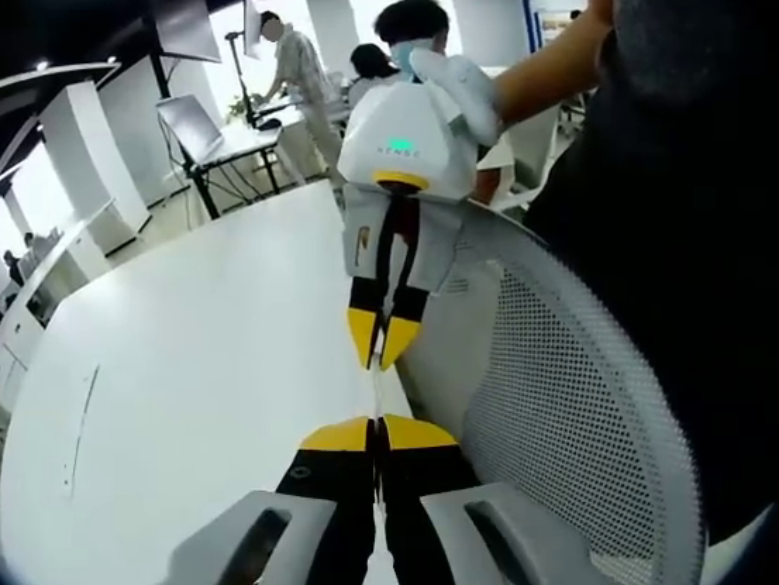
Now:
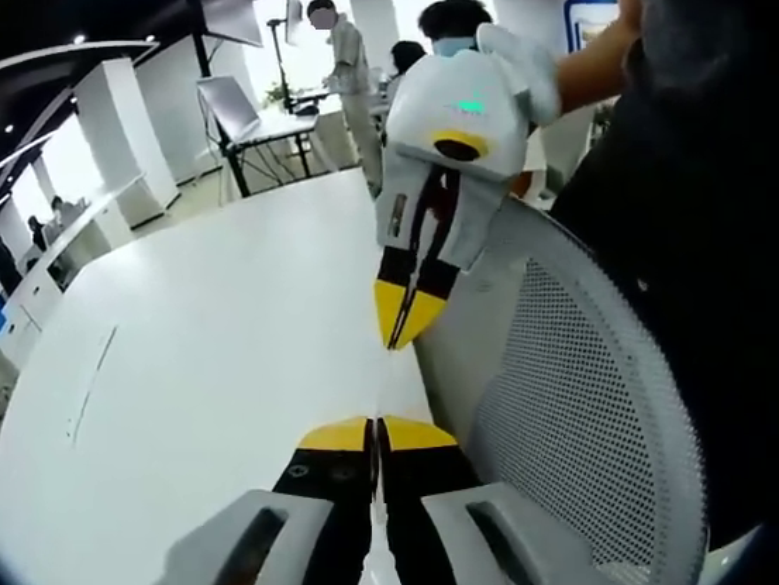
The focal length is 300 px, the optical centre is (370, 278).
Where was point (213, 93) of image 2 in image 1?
[174, 115]
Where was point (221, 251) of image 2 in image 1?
[195, 278]
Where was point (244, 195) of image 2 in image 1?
[213, 216]
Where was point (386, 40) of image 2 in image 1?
[346, 44]
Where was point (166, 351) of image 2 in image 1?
[152, 386]
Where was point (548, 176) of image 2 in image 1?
[517, 171]
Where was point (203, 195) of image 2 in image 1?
[173, 216]
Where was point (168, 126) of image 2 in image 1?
[134, 148]
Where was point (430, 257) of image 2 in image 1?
[401, 281]
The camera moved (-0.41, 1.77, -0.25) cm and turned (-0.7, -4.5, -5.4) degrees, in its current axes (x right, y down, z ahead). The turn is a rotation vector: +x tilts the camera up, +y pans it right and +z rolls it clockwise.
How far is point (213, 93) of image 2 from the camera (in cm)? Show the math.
In image 1: (174, 115)
Lens distortion: too large to triangulate
Estimated depth: about 69.6 cm
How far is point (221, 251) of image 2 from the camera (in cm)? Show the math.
In image 1: (195, 278)
Lens distortion: too large to triangulate
Estimated depth: about 57.9 cm
